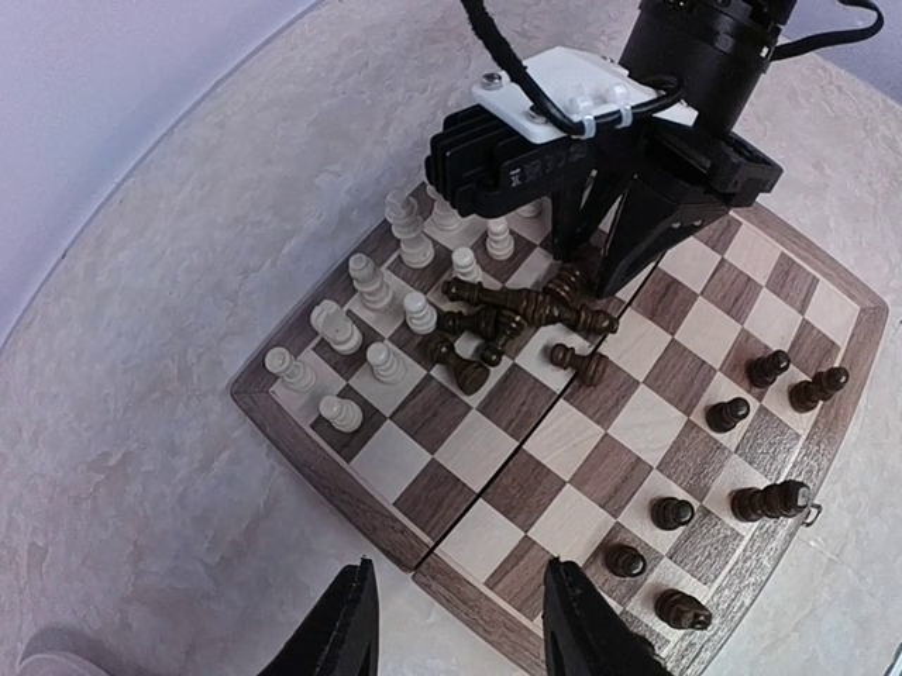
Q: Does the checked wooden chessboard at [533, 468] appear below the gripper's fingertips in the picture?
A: No.
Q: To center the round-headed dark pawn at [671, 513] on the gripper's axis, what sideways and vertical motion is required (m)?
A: In gripper coordinates, pointing the fingers straight at the round-headed dark pawn at [671, 513] calls for a shift of 0.097 m to the right and 0.071 m down.
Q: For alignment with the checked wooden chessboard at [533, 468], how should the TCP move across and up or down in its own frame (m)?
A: The gripper should go 0.037 m to the right and 0.067 m down.
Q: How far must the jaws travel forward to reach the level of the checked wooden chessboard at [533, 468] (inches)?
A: 4.5 in from the fingertips.
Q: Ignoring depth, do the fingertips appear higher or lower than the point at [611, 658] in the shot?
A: In the shot, the fingertips appear higher than the point at [611, 658].
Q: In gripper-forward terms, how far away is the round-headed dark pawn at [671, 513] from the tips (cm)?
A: Roughly 8.2 cm ahead of the tips.
